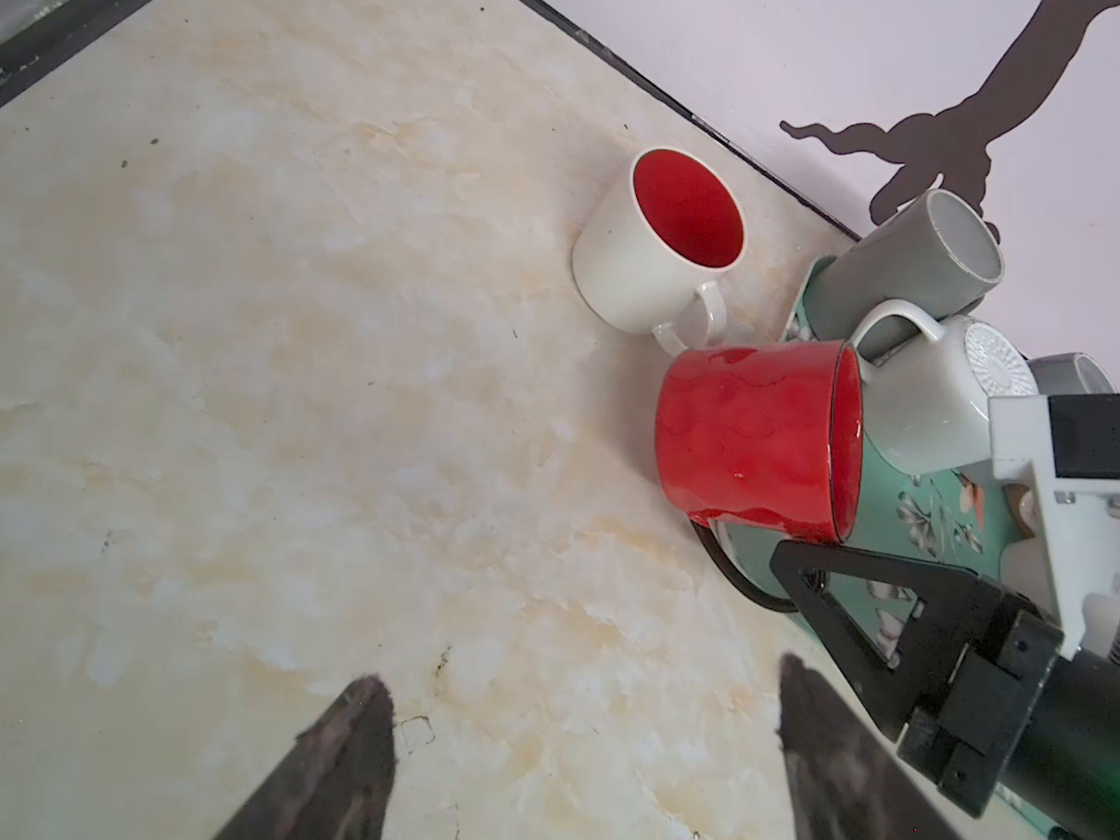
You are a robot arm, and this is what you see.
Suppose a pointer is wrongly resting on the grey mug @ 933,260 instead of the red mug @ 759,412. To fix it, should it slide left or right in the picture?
left
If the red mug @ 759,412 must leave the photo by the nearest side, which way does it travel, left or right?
right
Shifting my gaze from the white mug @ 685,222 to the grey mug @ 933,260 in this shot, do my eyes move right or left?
right
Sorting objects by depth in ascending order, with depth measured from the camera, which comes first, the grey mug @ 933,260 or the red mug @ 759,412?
the red mug
